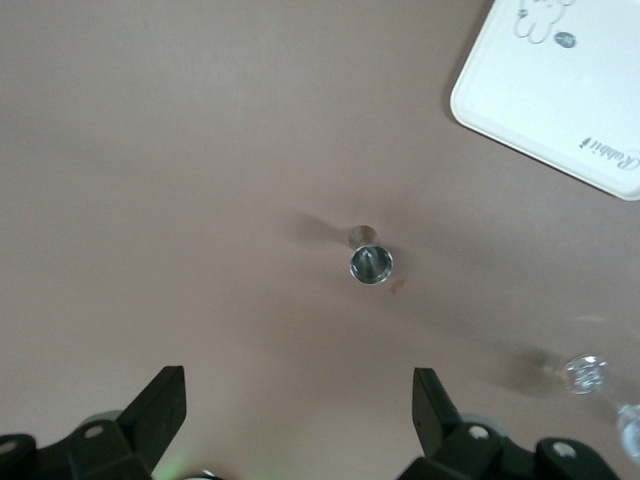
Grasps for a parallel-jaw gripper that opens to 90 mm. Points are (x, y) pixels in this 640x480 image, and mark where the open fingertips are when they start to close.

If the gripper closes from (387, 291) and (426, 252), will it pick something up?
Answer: No

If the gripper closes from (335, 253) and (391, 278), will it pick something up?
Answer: Yes

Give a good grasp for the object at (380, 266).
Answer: [[341, 266], [395, 246]]

